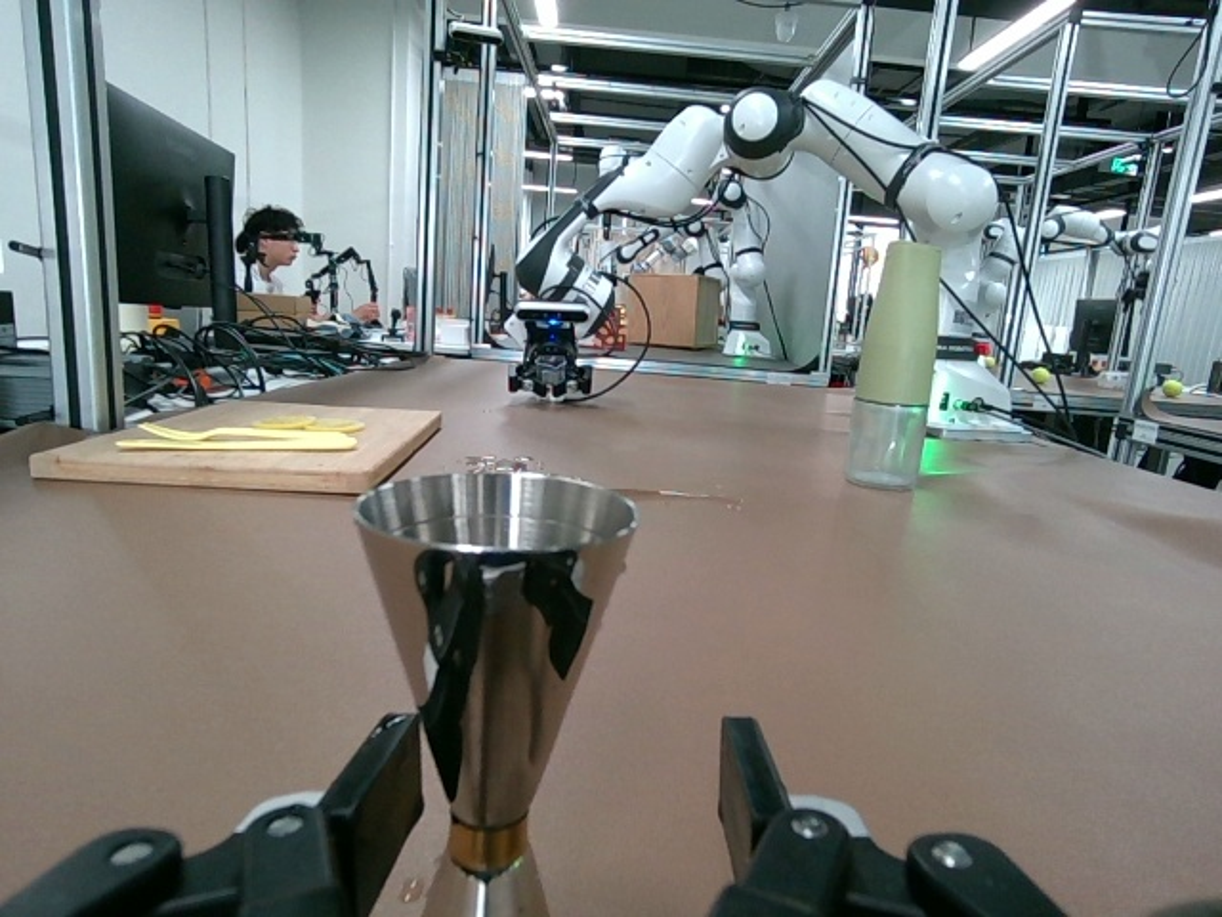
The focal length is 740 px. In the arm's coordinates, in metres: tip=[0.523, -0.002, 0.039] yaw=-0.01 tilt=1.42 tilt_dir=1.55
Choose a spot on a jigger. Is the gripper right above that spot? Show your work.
Jigger: pixel (493, 568)
Spot straight below the gripper: (570, 746)
Gap right in the image ≈ -0.011 m
Gap up in the image ≈ -0.047 m (measured parallel to the ground, though from here the point appears above the landing spot)
Image right, in the arm's axes = (cos(yaw), sin(yaw)) = (cos(-0.01), sin(-0.01)) = (1.000, -0.010)
Image up, in the arm's axes = (-sin(yaw), cos(yaw)) = (0.010, 1.000)
Move = gap right × image right + gap up × image up = -0.011 × (1.000, -0.010) + (-0.047) × (0.010, 1.000) = (-0.011, -0.047) m
Target = tip + move = (0.523, -0.002) + (-0.011, -0.047) = (0.512, -0.049) m
Distance to move = √((-0.011)² + (-0.047)²) = 0.048 m
Lined up (within 0.02 m)? 0.048 ≥ 0.02, so no
